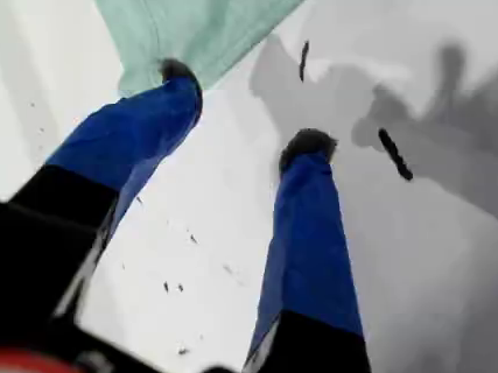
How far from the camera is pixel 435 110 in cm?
13.8

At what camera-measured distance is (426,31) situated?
5.28 inches

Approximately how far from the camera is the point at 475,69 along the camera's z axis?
0.128m

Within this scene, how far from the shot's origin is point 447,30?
0.131m

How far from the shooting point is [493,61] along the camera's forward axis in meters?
0.125

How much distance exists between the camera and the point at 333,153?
0.539ft

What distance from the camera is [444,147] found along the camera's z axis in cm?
13.9
